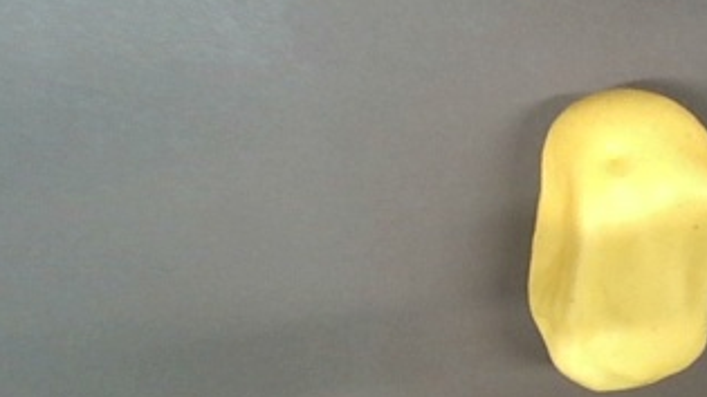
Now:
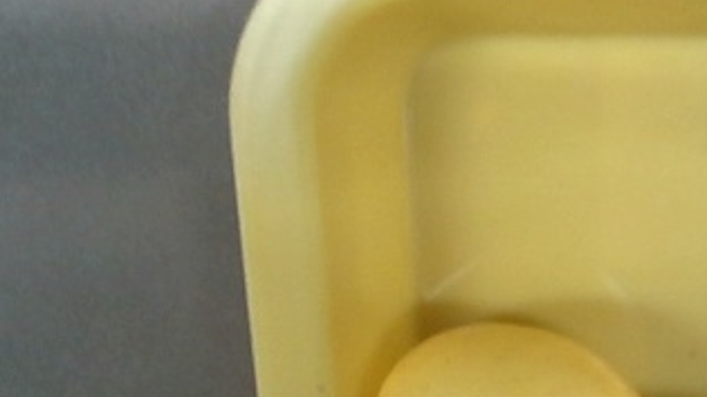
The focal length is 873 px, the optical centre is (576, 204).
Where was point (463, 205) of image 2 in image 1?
out of view
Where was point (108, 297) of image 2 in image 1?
out of view
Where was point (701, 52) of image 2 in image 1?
out of view
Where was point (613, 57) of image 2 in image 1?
out of view
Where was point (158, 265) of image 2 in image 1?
out of view
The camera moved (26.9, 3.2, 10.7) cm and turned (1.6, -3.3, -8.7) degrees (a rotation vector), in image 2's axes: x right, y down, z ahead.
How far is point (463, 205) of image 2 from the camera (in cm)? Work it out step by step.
Same point in image 1: out of view, so can't triangulate
Depth ~ 17.3 cm
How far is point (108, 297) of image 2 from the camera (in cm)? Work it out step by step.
Same point in image 1: out of view, so can't triangulate
Depth ~ 18.4 cm
